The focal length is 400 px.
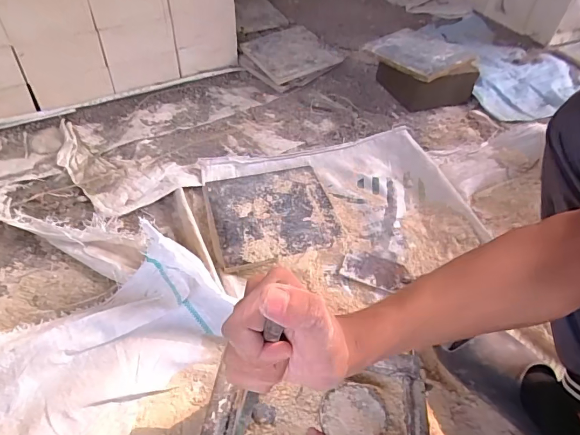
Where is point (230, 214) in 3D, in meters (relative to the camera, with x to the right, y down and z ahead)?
(-0.122, -0.006, 0.808)

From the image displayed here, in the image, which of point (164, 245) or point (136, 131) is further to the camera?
point (136, 131)

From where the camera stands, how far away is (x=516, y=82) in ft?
4.245

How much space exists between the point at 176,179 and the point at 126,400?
459 mm

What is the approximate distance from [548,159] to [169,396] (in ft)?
1.843

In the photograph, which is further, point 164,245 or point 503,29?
point 503,29

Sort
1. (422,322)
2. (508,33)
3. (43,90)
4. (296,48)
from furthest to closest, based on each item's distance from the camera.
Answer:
(508,33) > (296,48) > (43,90) > (422,322)

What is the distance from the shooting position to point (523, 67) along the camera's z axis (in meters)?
1.354

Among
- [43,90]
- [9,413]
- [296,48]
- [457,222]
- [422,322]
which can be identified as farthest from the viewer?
[296,48]

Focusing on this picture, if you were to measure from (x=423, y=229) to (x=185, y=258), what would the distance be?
0.484m

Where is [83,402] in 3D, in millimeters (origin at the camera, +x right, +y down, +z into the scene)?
(-278, 250, 527)

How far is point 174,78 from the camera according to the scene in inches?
45.09

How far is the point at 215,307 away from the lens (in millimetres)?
631

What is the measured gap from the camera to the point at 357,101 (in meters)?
1.173

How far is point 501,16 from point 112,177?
4.991 feet

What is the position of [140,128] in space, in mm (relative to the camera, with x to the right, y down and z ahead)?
(-387, -229, 1017)

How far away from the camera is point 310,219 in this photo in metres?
0.811

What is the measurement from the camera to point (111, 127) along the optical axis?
40.18 inches

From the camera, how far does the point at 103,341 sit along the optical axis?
23.10 inches

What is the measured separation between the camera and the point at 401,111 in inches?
45.16

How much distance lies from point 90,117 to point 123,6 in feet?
0.942

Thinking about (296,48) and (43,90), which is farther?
(296,48)

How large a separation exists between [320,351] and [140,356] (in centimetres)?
43.8
